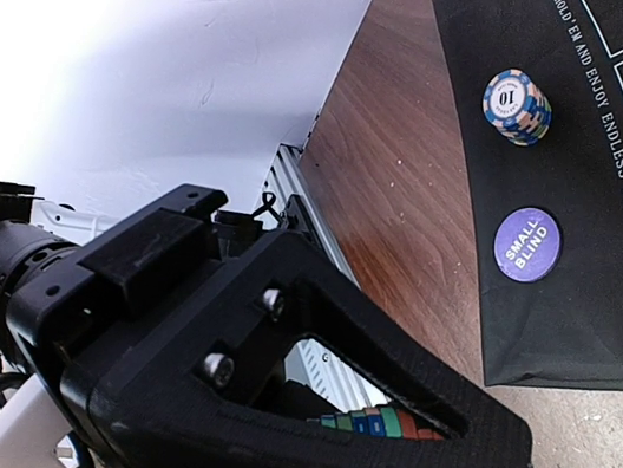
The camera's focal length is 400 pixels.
the purple round disc from gripper fingertips (cm)	20
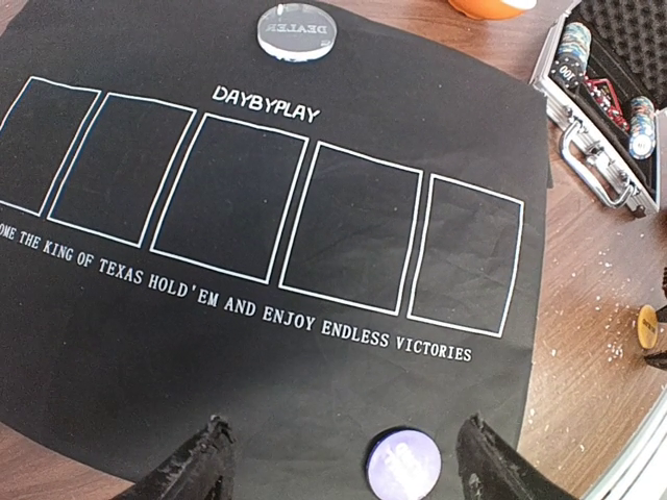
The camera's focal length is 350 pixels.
the purple disc near (403, 466) from gripper fingertips (cm)	11
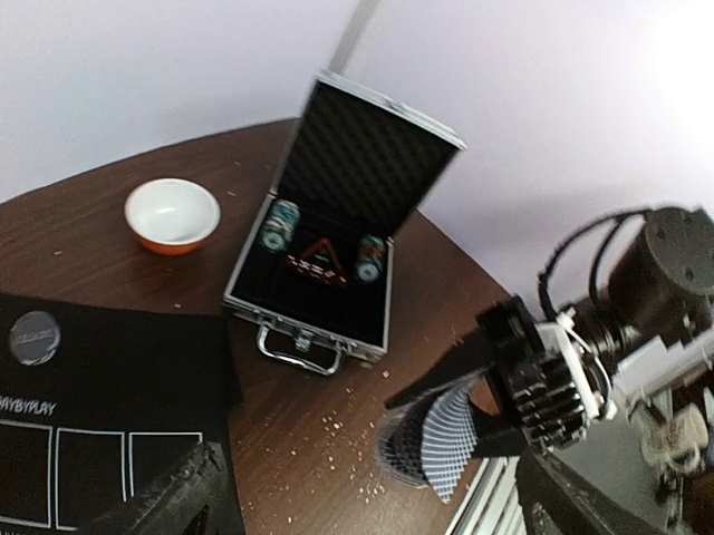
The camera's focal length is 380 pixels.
the fanned cards near (441, 440) from gripper fingertips (cm)	8
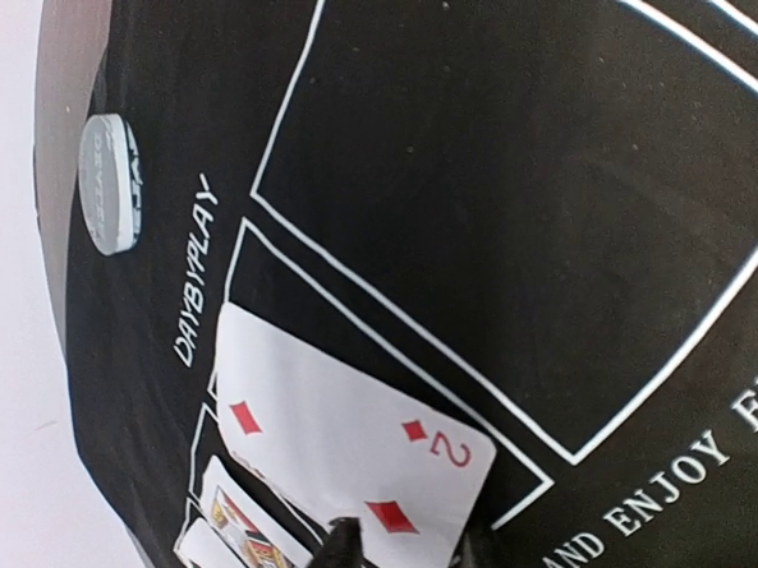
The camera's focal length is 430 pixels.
the grey disc from gripper fingertips (cm)	16
